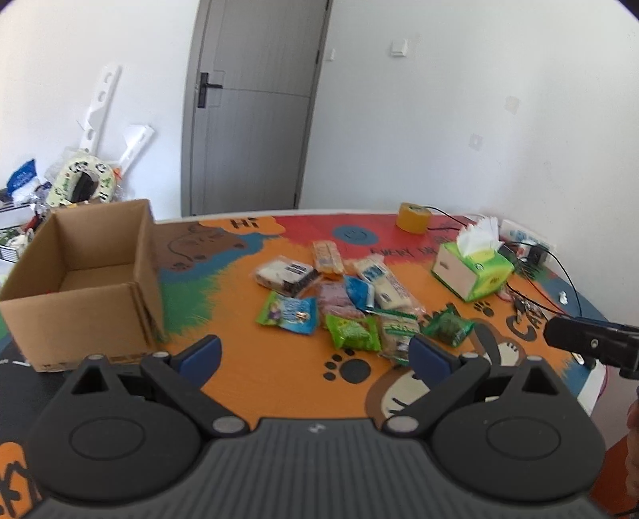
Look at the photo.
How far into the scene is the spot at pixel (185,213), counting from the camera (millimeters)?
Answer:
1854 millimeters
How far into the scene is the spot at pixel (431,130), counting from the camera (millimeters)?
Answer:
1016 millimeters
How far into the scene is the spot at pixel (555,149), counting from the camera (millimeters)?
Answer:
592 millimeters
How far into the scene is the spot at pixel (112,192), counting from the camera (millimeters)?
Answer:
1297 millimeters
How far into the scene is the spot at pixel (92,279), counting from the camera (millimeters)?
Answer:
323 millimeters
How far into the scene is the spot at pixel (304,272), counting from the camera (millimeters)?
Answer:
384 millimeters
